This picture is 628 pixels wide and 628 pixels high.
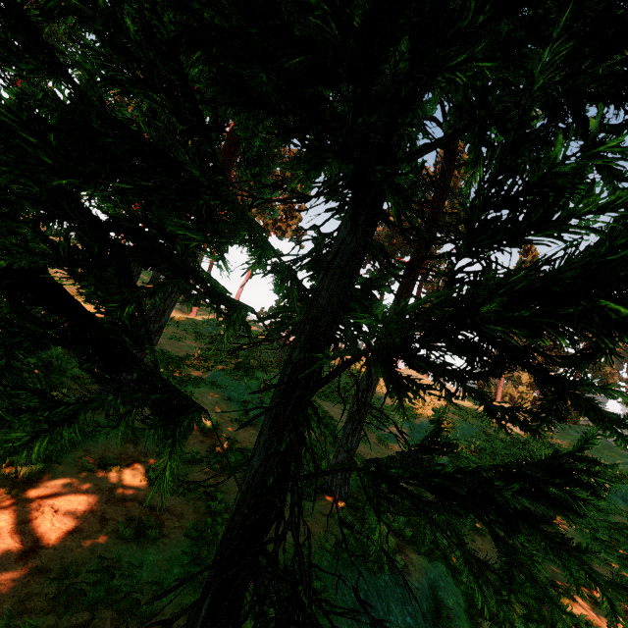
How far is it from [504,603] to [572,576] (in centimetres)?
82

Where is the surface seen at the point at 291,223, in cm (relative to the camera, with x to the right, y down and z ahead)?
(-273, -1123, 3884)

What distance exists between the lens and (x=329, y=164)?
2426mm

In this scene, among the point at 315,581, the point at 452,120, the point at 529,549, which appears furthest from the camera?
the point at 315,581

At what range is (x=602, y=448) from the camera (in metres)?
33.9

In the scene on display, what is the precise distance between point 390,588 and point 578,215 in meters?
8.54

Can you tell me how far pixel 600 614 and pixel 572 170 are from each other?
14.0 meters

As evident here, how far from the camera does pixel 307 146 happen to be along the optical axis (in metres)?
2.32

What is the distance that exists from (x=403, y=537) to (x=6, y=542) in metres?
9.07

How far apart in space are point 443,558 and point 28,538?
988cm

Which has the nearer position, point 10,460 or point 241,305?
point 241,305

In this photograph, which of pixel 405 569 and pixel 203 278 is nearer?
pixel 203 278

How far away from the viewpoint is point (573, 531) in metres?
15.2

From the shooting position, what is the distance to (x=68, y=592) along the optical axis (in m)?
4.60

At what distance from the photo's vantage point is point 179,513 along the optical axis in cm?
684

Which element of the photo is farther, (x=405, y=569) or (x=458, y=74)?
(x=405, y=569)

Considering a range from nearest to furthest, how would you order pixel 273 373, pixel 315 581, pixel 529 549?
pixel 529 549, pixel 315 581, pixel 273 373

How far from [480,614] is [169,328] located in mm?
28128

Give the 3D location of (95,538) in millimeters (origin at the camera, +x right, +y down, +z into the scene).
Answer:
(-3911, 4017, 5625)

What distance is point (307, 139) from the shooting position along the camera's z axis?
2.28 metres

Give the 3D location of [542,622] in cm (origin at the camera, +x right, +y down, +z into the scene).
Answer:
(599, 810, 824)

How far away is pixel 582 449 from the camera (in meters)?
3.05

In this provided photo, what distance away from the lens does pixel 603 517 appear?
1700 centimetres
